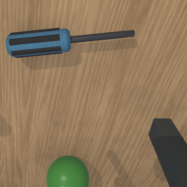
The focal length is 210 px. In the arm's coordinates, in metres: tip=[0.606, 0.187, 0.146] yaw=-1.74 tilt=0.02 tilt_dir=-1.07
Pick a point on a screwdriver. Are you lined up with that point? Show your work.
Screwdriver: pixel (52, 41)
Going straight down, the gripper lands at: (69, 27)
Error right in the image ~ -0.016 m
Error up in the image ~ -0.007 m
Image right, in the arm's axes = (cos(yaw), sin(yaw)) = (cos(-1.74), sin(-1.74)) = (-0.168, -0.986)
Image up, in the arm's axes = (-sin(yaw), cos(yaw)) = (0.986, -0.168)
Move = error right * image right + error up * image up = -0.016 * (-0.168, -0.986) + (-0.007) * (0.986, -0.168) = (-0.004, 0.017) m
Goal = tip + move = (0.606, 0.187) + (-0.004, 0.017) = (0.602, 0.204) m
Distance to move = sqrt((-0.004)**2 + 0.017**2) = 0.017 m
Lined up (within 0.02 m)? 0.017 < 0.02, so yes
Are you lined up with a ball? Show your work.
Ball: pixel (67, 173)
Going straight down, the gripper lands at: (69, 27)
Error right in the image ~ 0.001 m
Error up in the image ~ -0.191 m
Image right, in the arm's axes = (cos(yaw), sin(yaw)) = (cos(-1.74), sin(-1.74)) = (-0.168, -0.986)
Image up, in the arm's axes = (-sin(yaw), cos(yaw)) = (0.986, -0.168)
Move = error right * image right + error up * image up = 0.001 * (-0.168, -0.986) + (-0.191) * (0.986, -0.168) = (-0.188, 0.031) m
Goal = tip + move = (0.606, 0.187) + (-0.188, 0.031) = (0.418, 0.218) m
Distance to move = sqrt((-0.188)**2 + 0.031**2) = 0.191 m
Lined up (within 0.02 m)? 0.191 >= 0.02, so no
